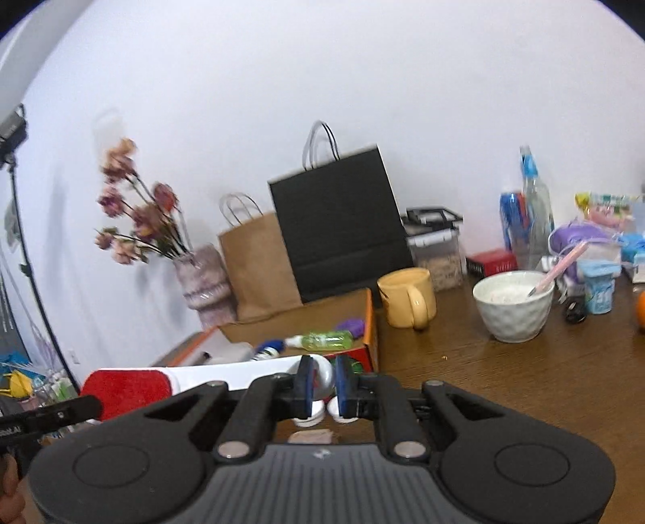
Width across the yellow mug at (x=409, y=296), please. In metres, please.
Answer:
about 0.090 m
Of the two, the box at (x=371, y=326) and the yellow mug at (x=409, y=296), which is closest to the camera?
Answer:
the box
So which is further, the green bottle at (x=327, y=340) or the pink spoon at (x=559, y=269)?
Answer:
the green bottle
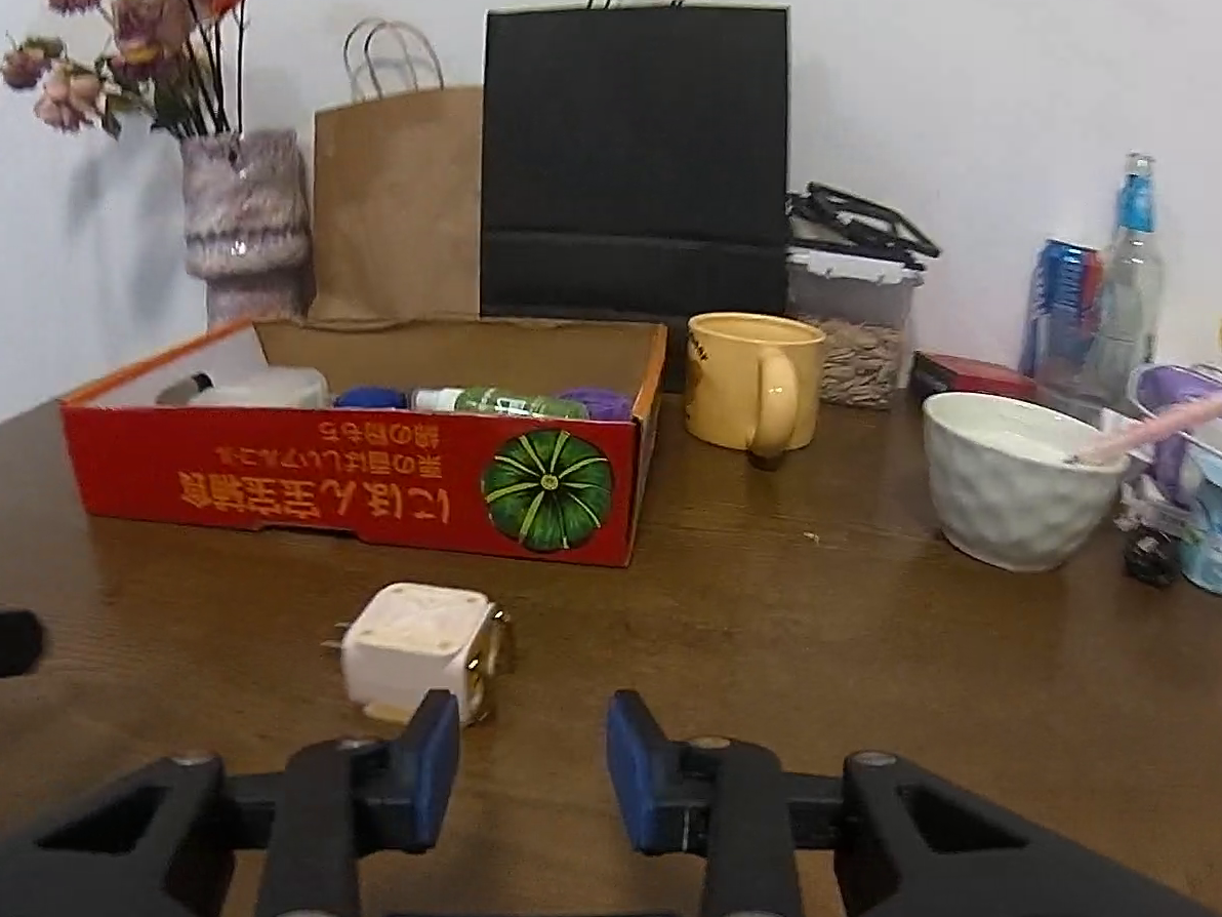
Of the two, the brown bag at (x=399, y=204) and the black bag at (x=635, y=163), which is closest to the camera?
Answer:
the black bag
So which is further, the flower vase at (x=245, y=220) or the yellow mug at (x=758, y=391)?
Answer:
the flower vase
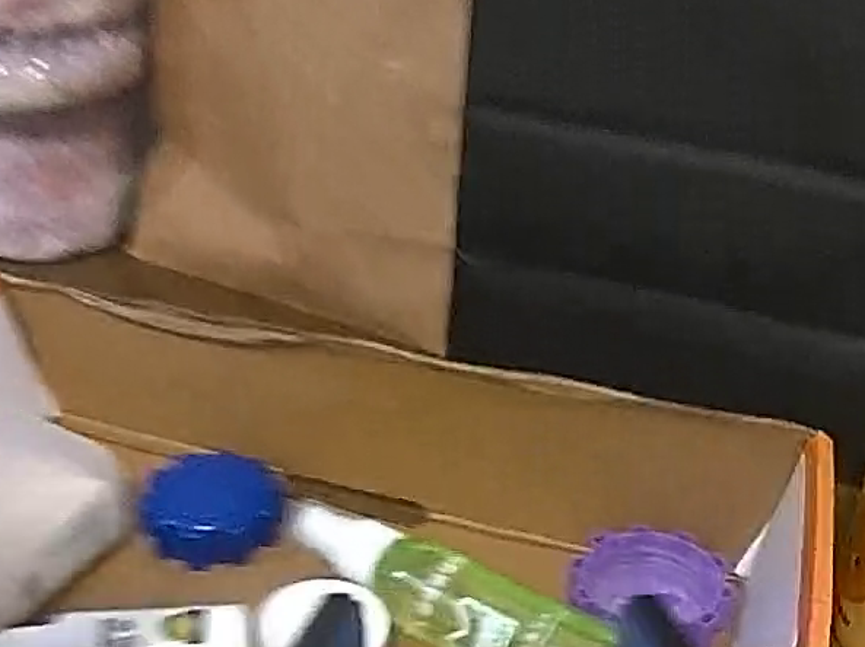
Of the two, the green spray bottle at (x=479, y=611) and the blue lid at (x=209, y=512), which is closest to the camera?
Answer:
the green spray bottle
